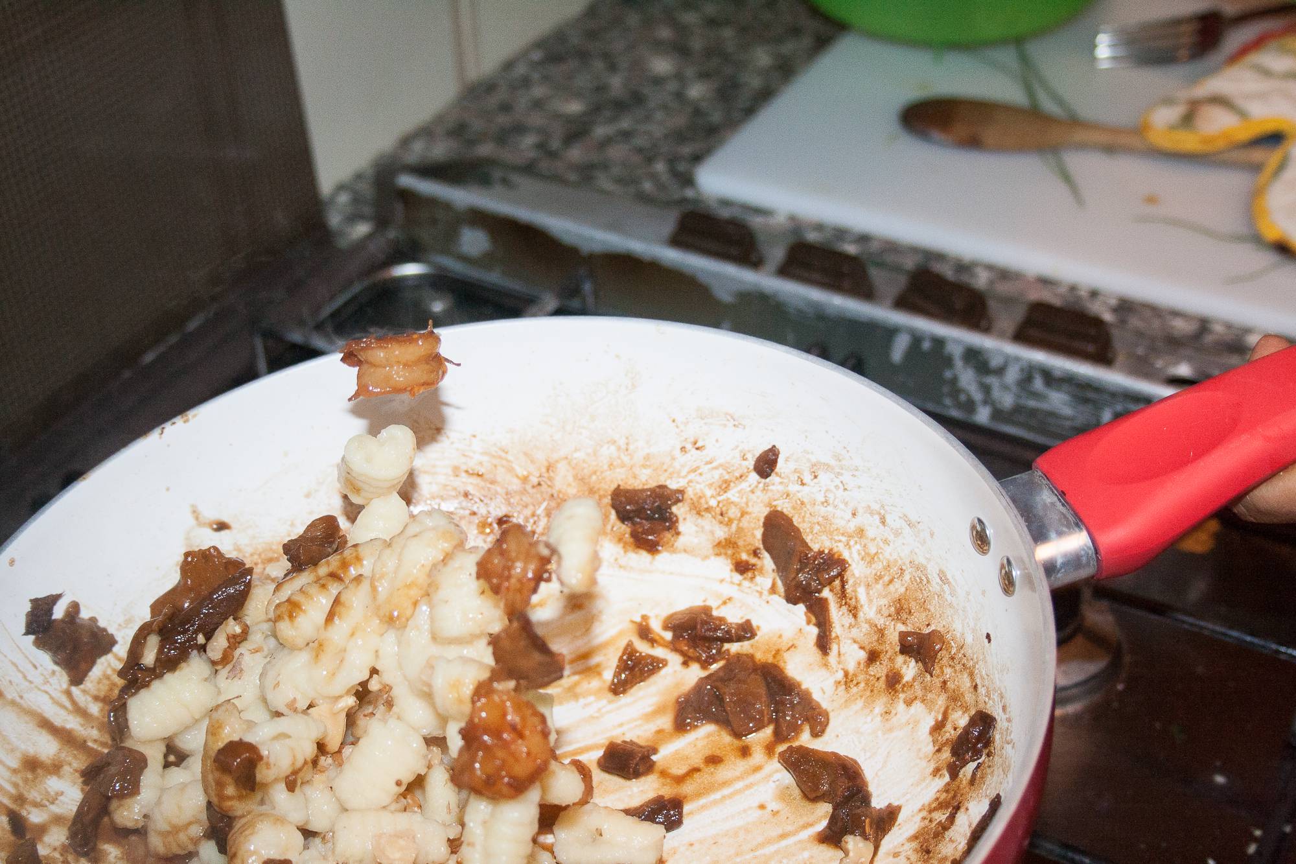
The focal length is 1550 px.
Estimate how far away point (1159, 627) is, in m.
0.736
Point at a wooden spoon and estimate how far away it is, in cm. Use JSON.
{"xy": [1037, 130], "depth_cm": 99.9}
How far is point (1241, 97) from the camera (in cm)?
97.7
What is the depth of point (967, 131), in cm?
100.9
